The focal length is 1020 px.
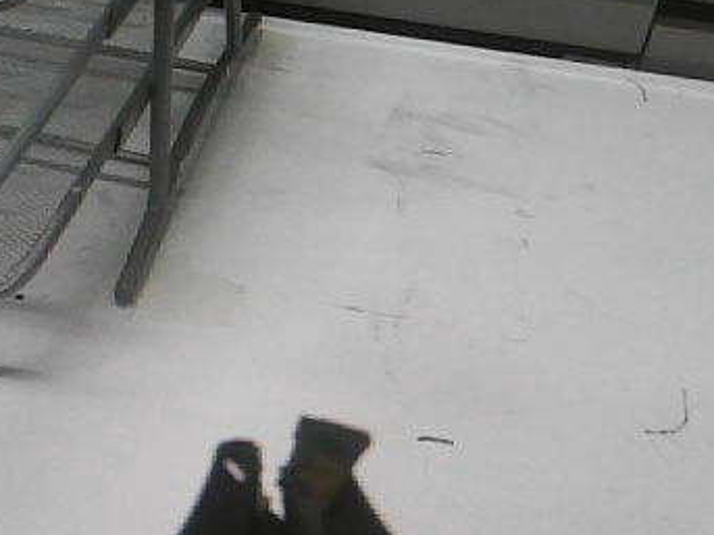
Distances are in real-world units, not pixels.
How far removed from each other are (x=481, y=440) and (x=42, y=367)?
0.624ft

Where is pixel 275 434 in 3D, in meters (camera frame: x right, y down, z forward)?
(-0.034, 0.069, 0.427)

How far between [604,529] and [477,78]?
333 millimetres

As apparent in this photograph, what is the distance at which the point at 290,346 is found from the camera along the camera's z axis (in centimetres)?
46.6

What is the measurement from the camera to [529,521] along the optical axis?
411 mm

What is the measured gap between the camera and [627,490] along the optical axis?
1.411 feet

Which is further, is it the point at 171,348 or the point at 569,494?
the point at 171,348

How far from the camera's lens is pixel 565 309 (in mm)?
508

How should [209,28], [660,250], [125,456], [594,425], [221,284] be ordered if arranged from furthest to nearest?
[209,28]
[660,250]
[221,284]
[594,425]
[125,456]

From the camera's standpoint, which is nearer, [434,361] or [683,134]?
[434,361]

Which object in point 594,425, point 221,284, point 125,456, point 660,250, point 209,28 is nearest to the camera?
point 125,456

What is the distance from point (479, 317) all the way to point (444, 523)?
0.398 feet

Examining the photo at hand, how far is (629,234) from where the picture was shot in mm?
560

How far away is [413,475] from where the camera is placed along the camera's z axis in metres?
0.420

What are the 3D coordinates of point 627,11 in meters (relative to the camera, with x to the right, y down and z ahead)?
(0.170, -0.162, 0.664)

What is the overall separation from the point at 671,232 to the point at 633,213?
0.85 inches

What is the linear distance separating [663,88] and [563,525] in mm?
359

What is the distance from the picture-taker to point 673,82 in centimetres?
68.5

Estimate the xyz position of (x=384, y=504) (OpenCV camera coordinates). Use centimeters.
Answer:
(1.0, 9.3, 40.8)

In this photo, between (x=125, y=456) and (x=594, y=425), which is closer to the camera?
(x=125, y=456)

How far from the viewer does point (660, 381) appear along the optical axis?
18.87 inches

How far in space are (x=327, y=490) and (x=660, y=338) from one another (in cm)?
42.9

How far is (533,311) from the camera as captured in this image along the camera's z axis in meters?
0.504
